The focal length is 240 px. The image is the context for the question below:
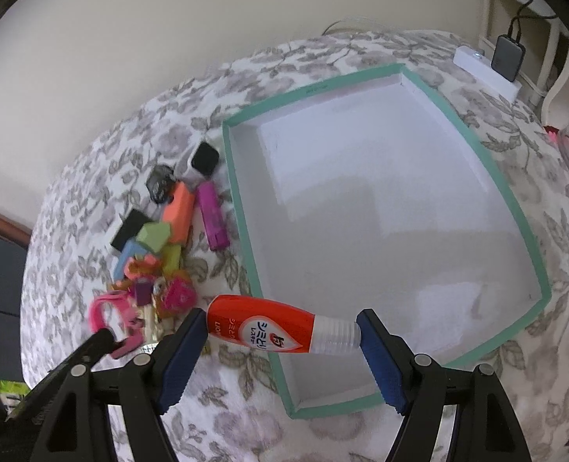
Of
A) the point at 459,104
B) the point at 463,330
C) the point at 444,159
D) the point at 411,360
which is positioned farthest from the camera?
the point at 459,104

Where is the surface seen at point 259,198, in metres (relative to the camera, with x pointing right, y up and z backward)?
(-0.024, 0.031, -0.226)

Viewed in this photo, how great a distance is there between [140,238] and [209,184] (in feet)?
0.298

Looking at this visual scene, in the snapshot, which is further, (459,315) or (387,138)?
(387,138)

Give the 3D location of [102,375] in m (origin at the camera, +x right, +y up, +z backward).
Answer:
(-0.067, -0.052, -0.057)

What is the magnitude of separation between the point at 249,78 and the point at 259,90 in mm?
48

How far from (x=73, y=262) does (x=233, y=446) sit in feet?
1.270

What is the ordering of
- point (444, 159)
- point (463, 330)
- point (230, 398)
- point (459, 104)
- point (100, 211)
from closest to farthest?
point (463, 330)
point (230, 398)
point (444, 159)
point (459, 104)
point (100, 211)

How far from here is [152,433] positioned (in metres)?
0.038

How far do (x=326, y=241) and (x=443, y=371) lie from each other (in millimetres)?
140

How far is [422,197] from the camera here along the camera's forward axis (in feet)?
0.596

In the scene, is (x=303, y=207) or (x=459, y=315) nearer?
(x=459, y=315)

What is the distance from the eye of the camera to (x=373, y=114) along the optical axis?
0.227 metres

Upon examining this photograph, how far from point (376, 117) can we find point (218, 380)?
0.988 ft

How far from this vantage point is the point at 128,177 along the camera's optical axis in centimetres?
32.0

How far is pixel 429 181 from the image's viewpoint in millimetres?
184

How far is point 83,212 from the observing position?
34.5 cm

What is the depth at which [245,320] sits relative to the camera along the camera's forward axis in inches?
4.03

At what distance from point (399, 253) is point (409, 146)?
109 millimetres

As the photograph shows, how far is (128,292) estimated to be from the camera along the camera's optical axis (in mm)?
179

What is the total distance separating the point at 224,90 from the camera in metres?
0.323

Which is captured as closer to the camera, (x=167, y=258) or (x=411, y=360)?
(x=411, y=360)

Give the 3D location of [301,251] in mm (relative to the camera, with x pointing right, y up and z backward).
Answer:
(14, -17, -195)
